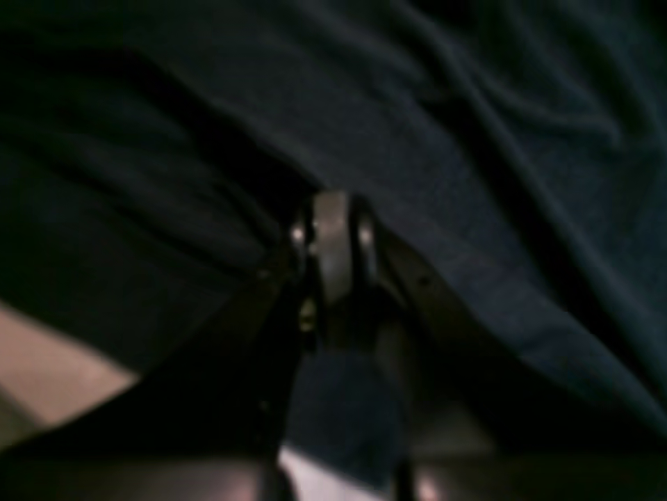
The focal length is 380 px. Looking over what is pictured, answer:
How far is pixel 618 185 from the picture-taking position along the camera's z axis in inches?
6.16

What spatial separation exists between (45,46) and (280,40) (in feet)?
0.347

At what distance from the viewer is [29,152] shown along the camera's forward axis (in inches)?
6.77

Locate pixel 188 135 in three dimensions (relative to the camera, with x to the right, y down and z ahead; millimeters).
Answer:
(-63, -50, 169)

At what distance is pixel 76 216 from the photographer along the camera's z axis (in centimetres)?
16.7

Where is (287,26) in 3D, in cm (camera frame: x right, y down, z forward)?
(-2.0, -10.1, 17.2)

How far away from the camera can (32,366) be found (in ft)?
0.535

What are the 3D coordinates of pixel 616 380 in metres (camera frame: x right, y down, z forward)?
(0.110, 0.051, 0.143)

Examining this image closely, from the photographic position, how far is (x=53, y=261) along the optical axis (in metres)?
0.165

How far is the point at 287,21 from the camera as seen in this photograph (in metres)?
0.172

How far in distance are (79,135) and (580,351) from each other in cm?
22.8

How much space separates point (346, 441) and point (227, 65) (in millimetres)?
168

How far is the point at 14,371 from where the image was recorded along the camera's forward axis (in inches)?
6.44

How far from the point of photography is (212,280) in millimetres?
160

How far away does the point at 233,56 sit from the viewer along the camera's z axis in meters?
0.173

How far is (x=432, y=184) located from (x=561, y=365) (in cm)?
8.7

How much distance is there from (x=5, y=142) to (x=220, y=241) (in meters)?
0.110

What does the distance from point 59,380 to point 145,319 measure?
0.146 feet
